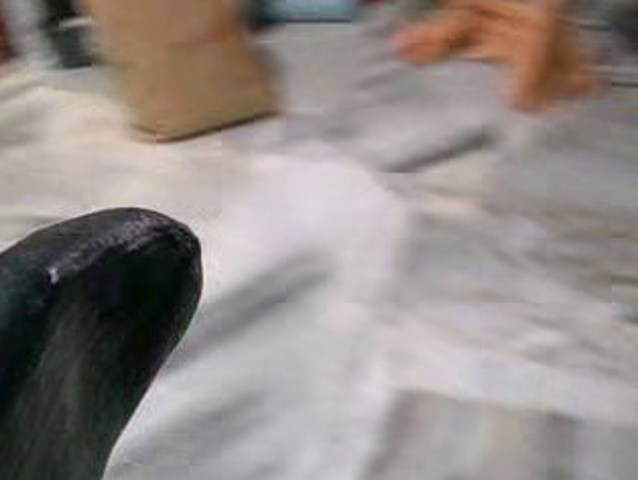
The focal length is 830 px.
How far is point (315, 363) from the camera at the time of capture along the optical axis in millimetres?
1100

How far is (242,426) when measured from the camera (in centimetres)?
103.9

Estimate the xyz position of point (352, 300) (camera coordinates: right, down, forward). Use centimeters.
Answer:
(4.7, 8.4, 118.1)

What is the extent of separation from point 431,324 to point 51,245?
106.4 centimetres

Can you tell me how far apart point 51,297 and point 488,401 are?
987mm

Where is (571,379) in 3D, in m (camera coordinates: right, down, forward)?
(0.312, 0.171, 1.024)

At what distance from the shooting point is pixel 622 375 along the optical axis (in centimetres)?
101.9

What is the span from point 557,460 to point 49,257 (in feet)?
3.108

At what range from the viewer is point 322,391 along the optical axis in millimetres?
1063

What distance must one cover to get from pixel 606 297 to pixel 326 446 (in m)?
0.433

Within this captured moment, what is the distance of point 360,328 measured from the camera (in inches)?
44.77

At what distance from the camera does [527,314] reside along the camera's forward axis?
1.116 metres

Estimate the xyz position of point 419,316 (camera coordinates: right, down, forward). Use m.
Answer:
(0.137, 0.103, 1.139)

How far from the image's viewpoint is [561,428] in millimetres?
974

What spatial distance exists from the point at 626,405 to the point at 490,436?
0.552 feet

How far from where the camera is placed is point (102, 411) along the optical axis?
8.5 cm

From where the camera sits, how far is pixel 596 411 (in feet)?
3.228
